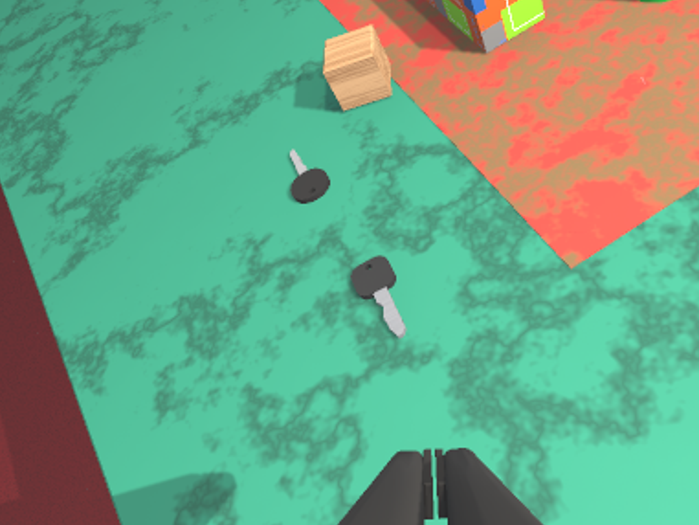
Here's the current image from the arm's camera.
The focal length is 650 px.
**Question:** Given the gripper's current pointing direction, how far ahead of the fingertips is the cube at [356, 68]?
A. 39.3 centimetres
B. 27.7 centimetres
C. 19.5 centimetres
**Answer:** B. 27.7 centimetres

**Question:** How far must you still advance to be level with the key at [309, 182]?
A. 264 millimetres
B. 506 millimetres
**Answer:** A. 264 millimetres

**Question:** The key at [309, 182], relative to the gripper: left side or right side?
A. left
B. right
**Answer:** A. left

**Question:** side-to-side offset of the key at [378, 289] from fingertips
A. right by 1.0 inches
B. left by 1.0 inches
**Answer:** B. left by 1.0 inches

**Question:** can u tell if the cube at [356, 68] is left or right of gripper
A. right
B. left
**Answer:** B. left

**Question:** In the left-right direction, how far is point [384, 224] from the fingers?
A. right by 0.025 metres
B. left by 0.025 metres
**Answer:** B. left by 0.025 metres

